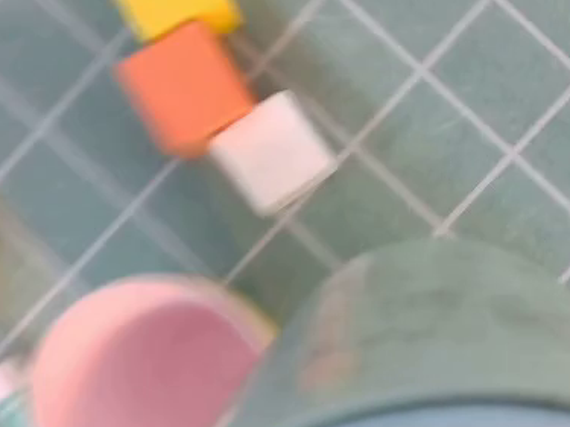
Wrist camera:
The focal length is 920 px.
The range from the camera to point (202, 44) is 35.2 centimeters.
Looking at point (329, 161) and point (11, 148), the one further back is point (11, 148).
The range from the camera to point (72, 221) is 39.8 centimeters.
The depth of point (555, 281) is 37.6 centimeters.
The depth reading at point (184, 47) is 35.2 centimeters.
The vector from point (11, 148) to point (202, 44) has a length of 10.5 centimeters.
